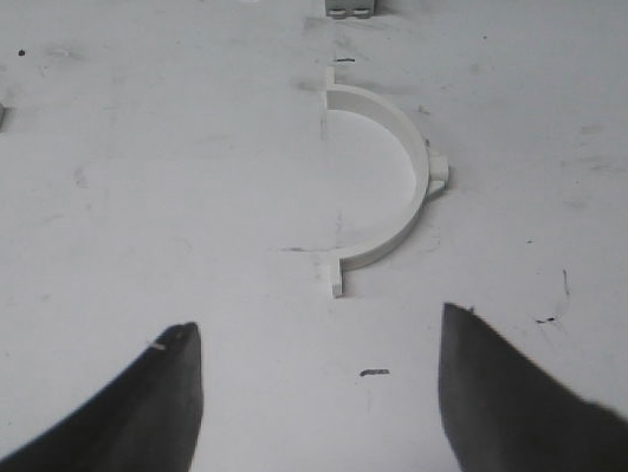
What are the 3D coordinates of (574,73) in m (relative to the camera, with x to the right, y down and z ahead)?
(0.174, -0.109, 0.388)

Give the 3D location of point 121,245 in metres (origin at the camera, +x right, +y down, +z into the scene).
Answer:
(-0.116, 0.006, 0.352)

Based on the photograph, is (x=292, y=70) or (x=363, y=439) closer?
(x=363, y=439)

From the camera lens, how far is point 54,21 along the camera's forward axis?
0.429 meters

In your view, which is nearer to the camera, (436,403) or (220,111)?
(436,403)

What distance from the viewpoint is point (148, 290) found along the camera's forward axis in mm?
340

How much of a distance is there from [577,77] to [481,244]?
0.467ft

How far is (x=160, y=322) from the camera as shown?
1.088 feet

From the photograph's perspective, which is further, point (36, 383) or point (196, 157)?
point (196, 157)

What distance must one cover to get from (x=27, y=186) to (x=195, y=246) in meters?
0.119

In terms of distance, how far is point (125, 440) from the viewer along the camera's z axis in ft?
0.252

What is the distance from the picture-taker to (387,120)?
37.1cm

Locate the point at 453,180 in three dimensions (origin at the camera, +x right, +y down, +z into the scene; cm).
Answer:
(8.7, -3.5, 36.1)

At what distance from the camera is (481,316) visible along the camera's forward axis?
1.064 feet

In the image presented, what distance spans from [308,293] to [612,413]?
16.6cm

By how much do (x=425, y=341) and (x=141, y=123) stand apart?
0.231 meters

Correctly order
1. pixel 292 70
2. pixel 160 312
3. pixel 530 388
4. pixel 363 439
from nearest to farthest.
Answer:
1. pixel 530 388
2. pixel 363 439
3. pixel 160 312
4. pixel 292 70

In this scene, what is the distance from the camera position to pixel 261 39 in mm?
414

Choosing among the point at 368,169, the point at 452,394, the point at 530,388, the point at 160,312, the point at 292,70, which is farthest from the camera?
the point at 292,70

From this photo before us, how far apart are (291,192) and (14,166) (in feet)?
0.595

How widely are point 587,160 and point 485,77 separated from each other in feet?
0.281

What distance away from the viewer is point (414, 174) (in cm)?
36.4

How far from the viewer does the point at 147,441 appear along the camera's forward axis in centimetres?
8.5
